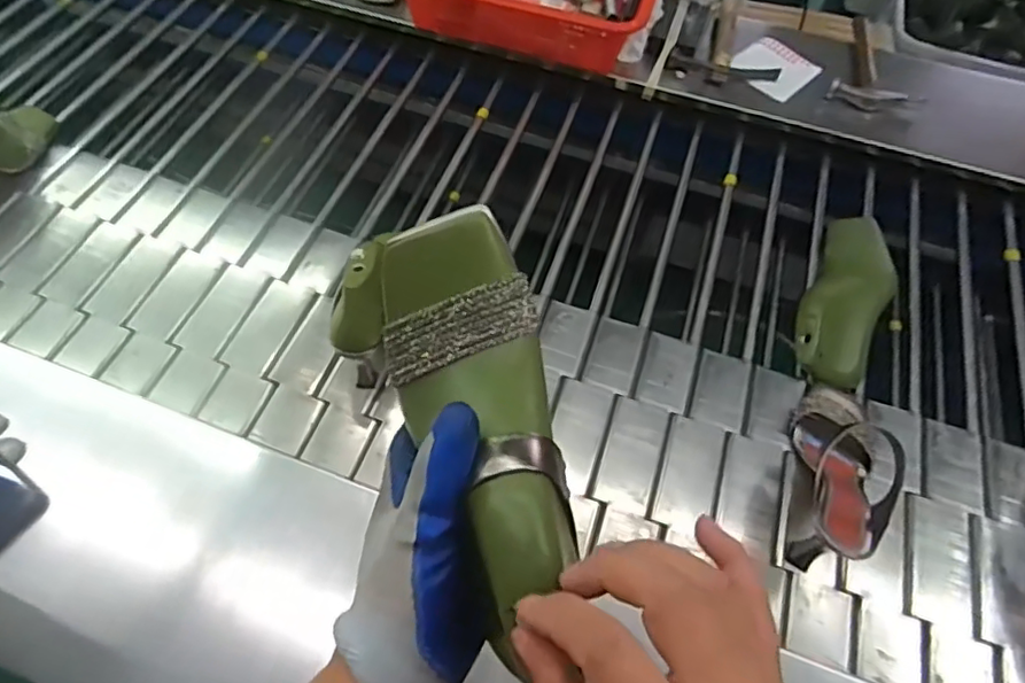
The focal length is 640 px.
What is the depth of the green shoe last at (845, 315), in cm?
79.3
